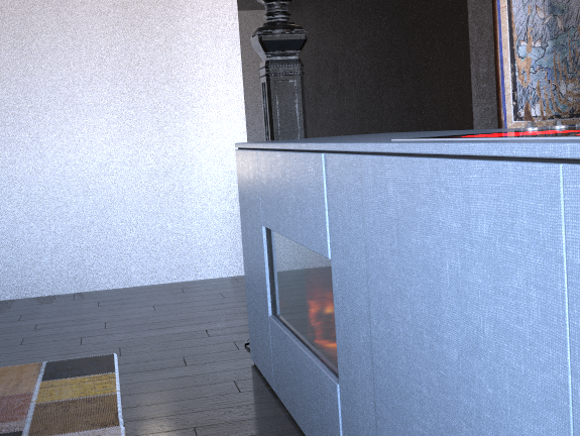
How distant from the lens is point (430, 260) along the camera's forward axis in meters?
1.41

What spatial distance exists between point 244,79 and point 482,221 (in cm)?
1037

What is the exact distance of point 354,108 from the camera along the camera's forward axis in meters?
8.55

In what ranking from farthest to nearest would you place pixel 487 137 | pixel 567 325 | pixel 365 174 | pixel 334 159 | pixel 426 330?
pixel 334 159 > pixel 365 174 > pixel 426 330 > pixel 487 137 > pixel 567 325

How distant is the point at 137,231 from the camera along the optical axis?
5.44 m

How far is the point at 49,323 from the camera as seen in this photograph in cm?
452

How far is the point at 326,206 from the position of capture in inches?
81.3

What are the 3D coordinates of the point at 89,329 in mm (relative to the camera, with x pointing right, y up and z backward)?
(-947, -527, -4299)

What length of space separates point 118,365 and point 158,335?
0.50 m

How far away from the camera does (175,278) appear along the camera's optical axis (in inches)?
217

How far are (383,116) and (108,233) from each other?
3113mm

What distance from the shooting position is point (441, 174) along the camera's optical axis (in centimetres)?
133

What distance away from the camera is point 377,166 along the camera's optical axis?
164cm

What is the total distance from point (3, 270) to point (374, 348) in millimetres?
3978

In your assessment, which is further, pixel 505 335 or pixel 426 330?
pixel 426 330

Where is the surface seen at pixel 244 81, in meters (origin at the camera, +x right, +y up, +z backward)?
(-0.57, 1.73, -11.38)

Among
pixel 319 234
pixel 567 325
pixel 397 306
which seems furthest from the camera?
pixel 319 234

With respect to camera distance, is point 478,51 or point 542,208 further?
point 478,51

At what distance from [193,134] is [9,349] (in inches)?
75.9

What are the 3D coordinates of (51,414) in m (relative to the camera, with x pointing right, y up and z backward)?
(-0.77, -0.64, -2.95)

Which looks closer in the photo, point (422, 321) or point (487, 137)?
point (487, 137)

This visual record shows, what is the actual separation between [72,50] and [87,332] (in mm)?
1862

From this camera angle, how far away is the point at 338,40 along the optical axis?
8899 millimetres
